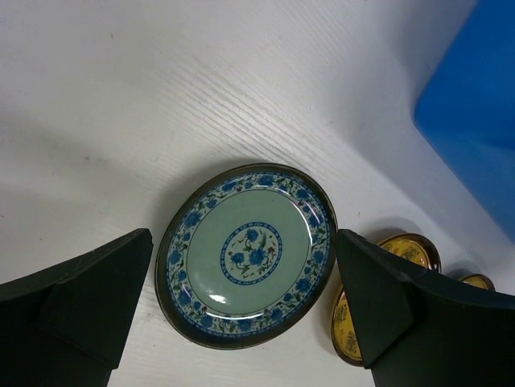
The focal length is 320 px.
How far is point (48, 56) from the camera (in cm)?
16.5
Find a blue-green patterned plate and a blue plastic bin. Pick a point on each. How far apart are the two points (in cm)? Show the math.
Blue-green patterned plate: at (245, 257), depth ~ 24.7 cm
Blue plastic bin: at (465, 106), depth ~ 23.4 cm
Difference in the image plane ~ 20.1 cm
Depth difference = 24.7 - 23.4 = 1.3 cm
Distance = sqrt(difference in the image plane**2 + depth difference**2) = sqrt(20.1**2 + 1.3**2) = 20.1 cm
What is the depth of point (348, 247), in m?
0.13
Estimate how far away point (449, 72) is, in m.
0.27
